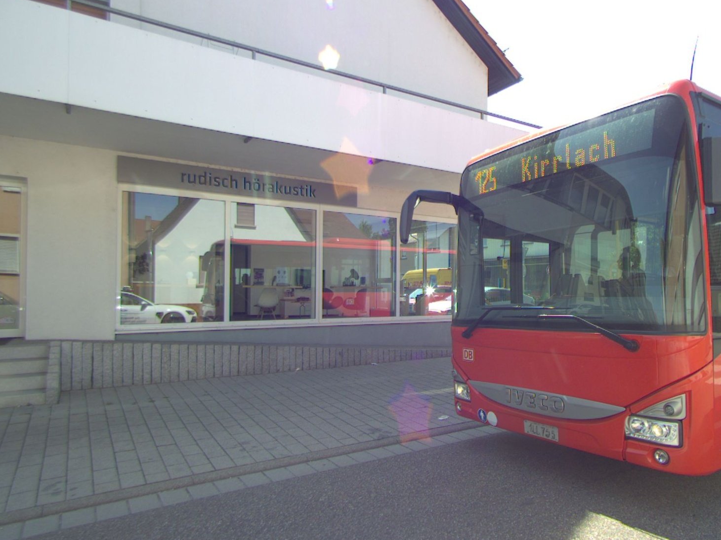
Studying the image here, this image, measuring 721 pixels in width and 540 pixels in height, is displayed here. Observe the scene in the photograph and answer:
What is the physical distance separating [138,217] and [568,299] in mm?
11493

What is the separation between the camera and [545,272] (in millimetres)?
6005

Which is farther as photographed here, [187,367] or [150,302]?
[150,302]

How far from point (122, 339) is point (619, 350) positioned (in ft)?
24.8

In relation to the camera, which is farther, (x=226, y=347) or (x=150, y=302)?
(x=150, y=302)

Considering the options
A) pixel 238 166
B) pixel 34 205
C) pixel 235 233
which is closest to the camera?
pixel 34 205

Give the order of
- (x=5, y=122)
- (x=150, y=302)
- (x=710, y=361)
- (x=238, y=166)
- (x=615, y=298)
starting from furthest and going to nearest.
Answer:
(x=150, y=302)
(x=238, y=166)
(x=5, y=122)
(x=615, y=298)
(x=710, y=361)

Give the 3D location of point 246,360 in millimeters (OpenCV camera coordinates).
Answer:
(-1873, 1447, 8193)

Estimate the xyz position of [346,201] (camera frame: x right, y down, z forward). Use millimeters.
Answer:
(-277, -1382, 10257)

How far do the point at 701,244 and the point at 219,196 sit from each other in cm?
785

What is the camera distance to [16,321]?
25.9 feet

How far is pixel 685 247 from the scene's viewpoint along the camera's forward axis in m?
3.16

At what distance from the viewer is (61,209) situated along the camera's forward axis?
7936 millimetres

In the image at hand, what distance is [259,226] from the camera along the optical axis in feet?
46.4

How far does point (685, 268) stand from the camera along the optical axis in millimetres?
3149

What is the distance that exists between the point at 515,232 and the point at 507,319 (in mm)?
788

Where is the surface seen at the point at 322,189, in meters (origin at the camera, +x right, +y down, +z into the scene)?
(-0.75, -1.56, 9.98)

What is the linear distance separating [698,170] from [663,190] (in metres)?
0.27

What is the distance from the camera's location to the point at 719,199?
3089mm

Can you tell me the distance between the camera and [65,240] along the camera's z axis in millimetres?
7956

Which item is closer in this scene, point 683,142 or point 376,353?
point 683,142

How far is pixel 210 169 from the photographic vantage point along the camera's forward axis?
892 cm

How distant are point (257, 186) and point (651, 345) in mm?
7643
